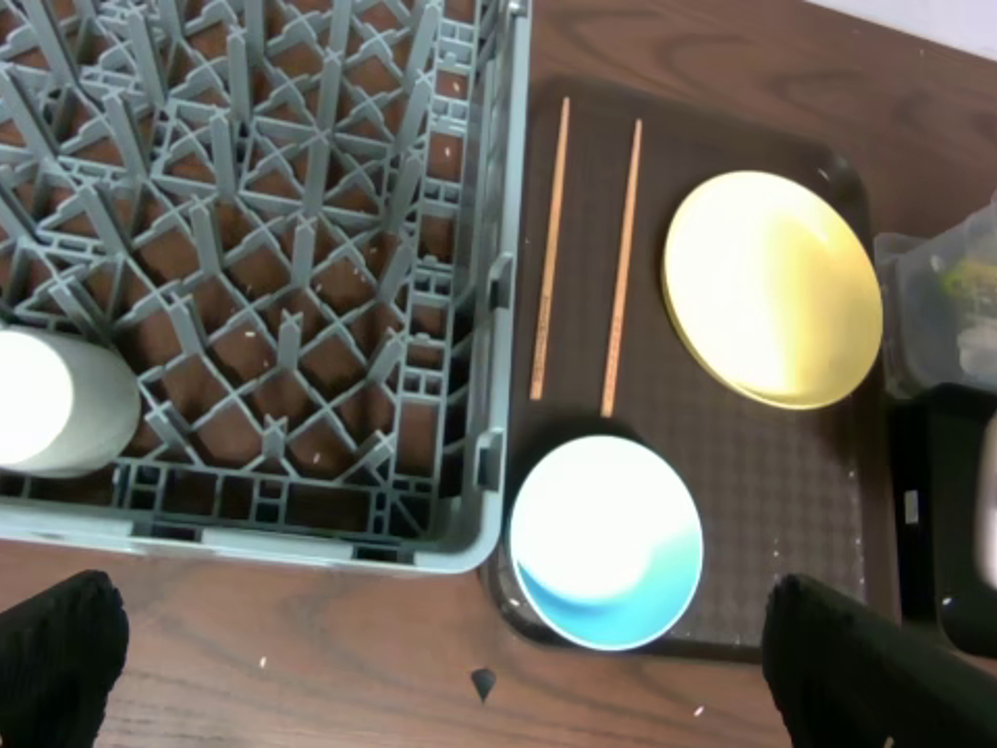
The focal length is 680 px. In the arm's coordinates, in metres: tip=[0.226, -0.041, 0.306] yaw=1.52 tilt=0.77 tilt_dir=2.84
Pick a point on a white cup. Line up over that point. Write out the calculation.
White cup: pixel (5, 402)
Going straight down, the gripper lands at: (300, 578)
Offset right in the image ≈ -0.133 m
Offset up in the image ≈ 0.070 m
Image right, in the arm's axes = (cos(yaw), sin(yaw)) = (cos(1.52), sin(1.52)) = (0.051, 0.999)
Image up, in the arm's axes = (-sin(yaw), cos(yaw)) = (-0.999, 0.051)
Move = offset right × image right + offset up × image up = -0.133 × (0.051, 0.999) + 0.070 × (-0.999, 0.051) = (-0.077, -0.129) m
New position = tip + move = (0.226, -0.041) + (-0.077, -0.129) = (0.149, -0.170) m
Distance to move = √((-0.077)² + (-0.129)²) = 0.150 m
Lined up before moving (within 0.02 m)? 0.150 ≥ 0.02, so no
